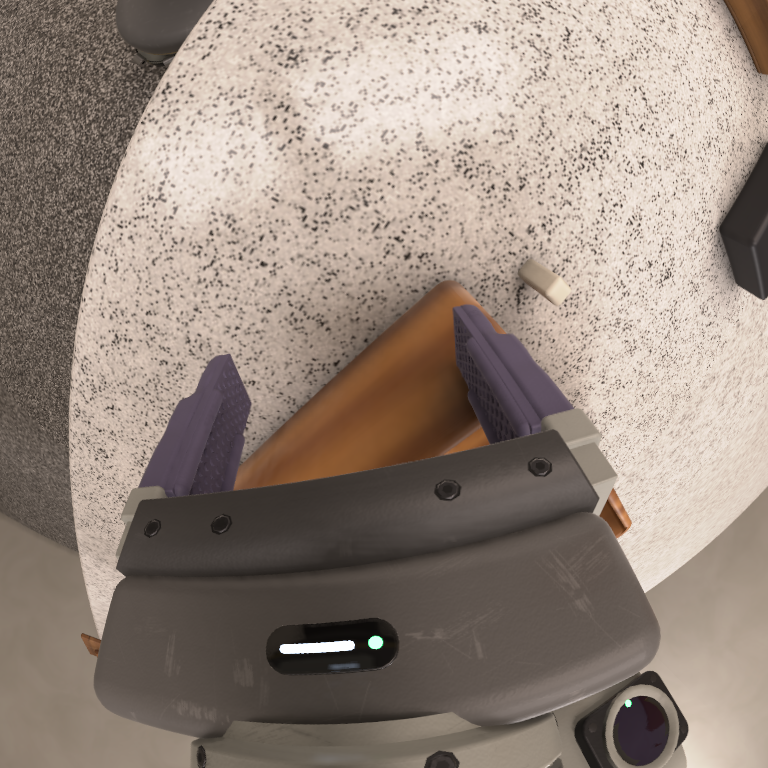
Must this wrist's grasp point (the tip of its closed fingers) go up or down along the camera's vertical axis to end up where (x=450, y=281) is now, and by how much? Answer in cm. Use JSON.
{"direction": "up", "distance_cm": 5.4}

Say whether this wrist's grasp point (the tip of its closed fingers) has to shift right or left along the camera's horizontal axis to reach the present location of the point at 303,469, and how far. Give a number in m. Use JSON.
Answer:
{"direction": "left", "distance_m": 0.033}

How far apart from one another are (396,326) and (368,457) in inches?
3.71

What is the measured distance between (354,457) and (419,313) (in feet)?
0.319

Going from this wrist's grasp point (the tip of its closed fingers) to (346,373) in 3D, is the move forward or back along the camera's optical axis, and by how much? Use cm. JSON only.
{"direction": "forward", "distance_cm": 9.3}

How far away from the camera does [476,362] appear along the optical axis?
11.4 centimetres

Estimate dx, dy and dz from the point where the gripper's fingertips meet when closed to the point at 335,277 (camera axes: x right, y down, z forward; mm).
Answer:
(-14, -56, 67)

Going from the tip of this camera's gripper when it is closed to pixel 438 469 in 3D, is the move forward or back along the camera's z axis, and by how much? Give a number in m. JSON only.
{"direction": "back", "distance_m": 0.087}

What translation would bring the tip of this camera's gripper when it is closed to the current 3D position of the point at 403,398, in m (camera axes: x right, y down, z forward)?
(0.026, 0.019, 0.031)

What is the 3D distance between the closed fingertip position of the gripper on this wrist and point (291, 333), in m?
0.099

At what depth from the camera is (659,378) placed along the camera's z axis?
0.328m

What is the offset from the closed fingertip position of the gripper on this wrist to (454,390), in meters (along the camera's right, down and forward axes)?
(0.048, 0.014, 0.008)

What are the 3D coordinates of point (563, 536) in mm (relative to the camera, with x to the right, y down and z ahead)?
(28, 24, 48)

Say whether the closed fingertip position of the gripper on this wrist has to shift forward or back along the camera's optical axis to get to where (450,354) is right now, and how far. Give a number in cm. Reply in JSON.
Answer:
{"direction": "forward", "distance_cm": 2.4}

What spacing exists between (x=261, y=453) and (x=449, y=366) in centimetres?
17.7

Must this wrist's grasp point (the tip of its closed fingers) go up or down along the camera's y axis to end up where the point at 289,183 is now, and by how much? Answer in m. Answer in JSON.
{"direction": "up", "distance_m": 0.103}

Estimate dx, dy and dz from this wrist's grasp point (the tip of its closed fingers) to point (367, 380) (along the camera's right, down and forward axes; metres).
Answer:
(0.007, 0.009, 0.067)

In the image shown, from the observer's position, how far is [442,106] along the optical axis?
0.165 meters

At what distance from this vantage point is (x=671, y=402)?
359mm

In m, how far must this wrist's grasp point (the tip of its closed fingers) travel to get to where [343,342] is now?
0.097
